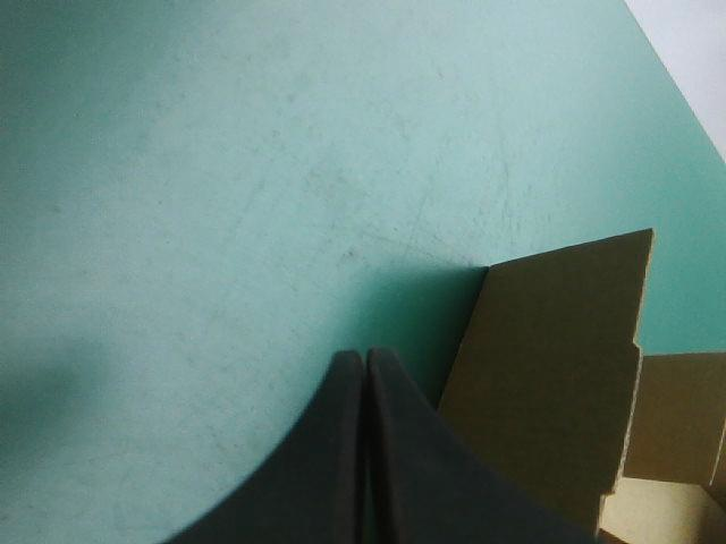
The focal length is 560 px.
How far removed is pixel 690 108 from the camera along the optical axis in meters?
0.621

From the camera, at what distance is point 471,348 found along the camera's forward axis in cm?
31.5

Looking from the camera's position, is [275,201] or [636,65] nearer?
[275,201]

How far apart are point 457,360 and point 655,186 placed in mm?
328

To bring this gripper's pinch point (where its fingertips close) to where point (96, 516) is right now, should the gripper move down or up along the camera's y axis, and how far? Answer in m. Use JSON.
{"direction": "down", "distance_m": 0.061}

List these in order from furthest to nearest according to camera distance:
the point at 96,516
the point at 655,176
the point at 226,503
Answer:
the point at 655,176 → the point at 96,516 → the point at 226,503

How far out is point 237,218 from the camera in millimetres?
245

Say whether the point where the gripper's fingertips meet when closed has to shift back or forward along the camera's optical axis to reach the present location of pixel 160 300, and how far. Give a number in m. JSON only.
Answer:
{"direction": "forward", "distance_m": 0.098}

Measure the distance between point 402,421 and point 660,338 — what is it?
477 millimetres

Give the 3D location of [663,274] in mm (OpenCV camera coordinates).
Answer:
(275, 28, 511)

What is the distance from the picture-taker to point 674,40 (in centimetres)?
59.4

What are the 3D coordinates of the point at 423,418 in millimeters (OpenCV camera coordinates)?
(10, 27, 88)

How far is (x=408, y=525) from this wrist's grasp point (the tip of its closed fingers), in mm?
60

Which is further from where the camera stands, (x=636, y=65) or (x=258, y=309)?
(x=636, y=65)

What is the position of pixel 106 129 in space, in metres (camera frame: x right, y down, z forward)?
(-0.096, -0.044, 0.215)

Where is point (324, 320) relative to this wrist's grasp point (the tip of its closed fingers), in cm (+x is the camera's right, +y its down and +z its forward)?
(-1.8, 0.5, 14.7)

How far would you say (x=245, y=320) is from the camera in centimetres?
24.0

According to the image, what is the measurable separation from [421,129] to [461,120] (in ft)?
0.131

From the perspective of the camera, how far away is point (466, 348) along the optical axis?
31.8 centimetres

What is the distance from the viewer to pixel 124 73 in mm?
222

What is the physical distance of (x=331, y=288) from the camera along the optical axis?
272 mm

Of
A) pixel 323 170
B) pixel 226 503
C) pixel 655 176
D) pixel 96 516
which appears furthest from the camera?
pixel 655 176

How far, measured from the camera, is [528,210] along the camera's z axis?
1.281ft

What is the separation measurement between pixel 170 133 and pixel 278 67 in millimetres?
69

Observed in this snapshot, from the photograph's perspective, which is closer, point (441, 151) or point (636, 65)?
point (441, 151)

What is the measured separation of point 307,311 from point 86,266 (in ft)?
0.317

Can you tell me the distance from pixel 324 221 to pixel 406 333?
76 millimetres
